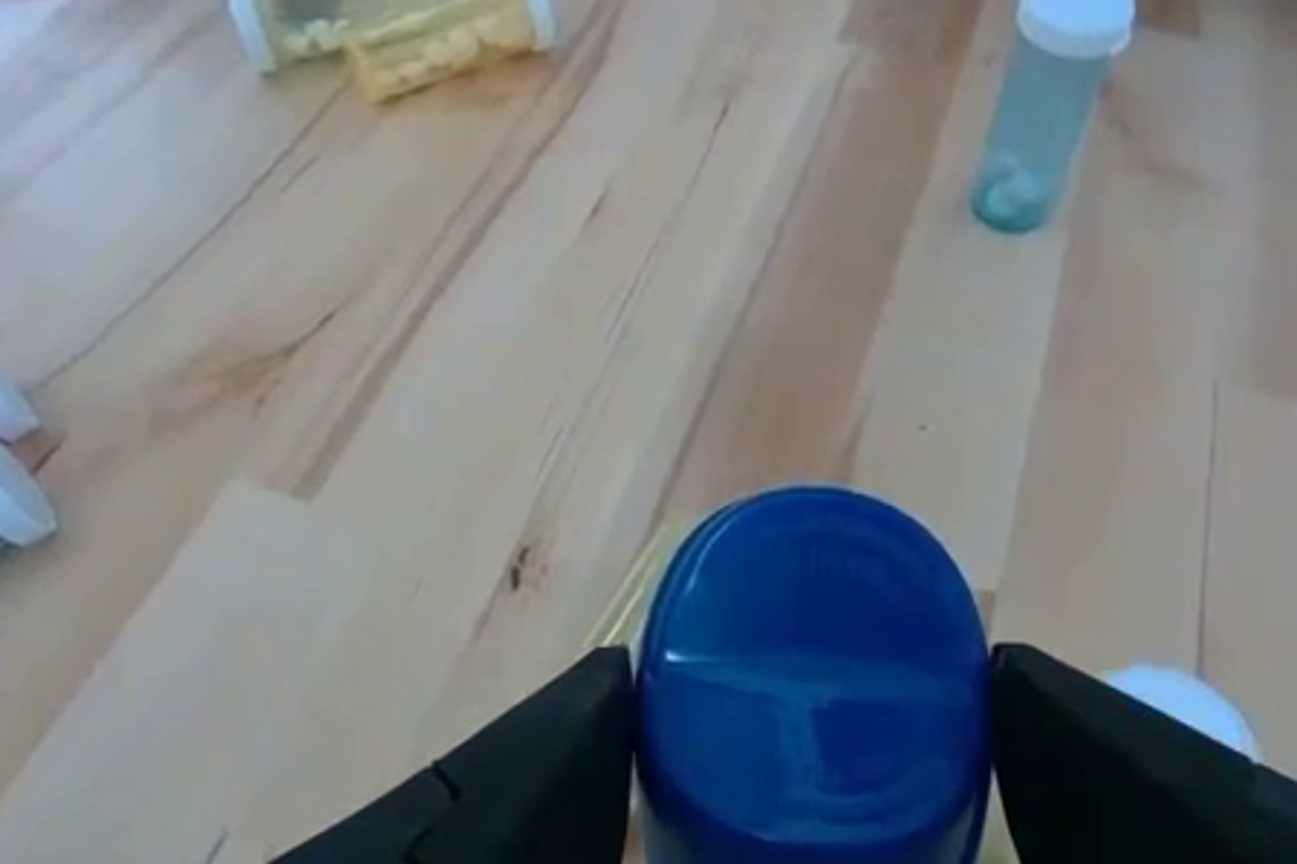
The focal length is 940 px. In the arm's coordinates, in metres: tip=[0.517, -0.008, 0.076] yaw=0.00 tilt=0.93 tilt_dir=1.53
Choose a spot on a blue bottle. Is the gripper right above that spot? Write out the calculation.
Blue bottle: at (807, 735)
Where the gripper would land: (809, 692)
Error right in the picture ≈ -0.002 m
Error up in the picture ≈ -0.010 m
Picture right, in the arm's axes = (cos(yaw), sin(yaw)) = (cos(0.00), sin(0.00)) = (1.000, 0.000)
Picture up, in the arm's axes = (-sin(yaw), cos(yaw)) = (0.000, 1.000)
Move = error right · picture right + error up · picture up = -0.002 · (1.000, 0.000) + (-0.010) · (0.000, 1.000) = (-0.002, -0.010) m
Target = tip + move = (0.517, -0.008) + (-0.002, -0.010) = (0.515, -0.018) m
Distance to move = √((-0.002)² + (-0.010)²) = 0.010 m
Lined up (within 0.02 m)? 0.010 < 0.02, so yes
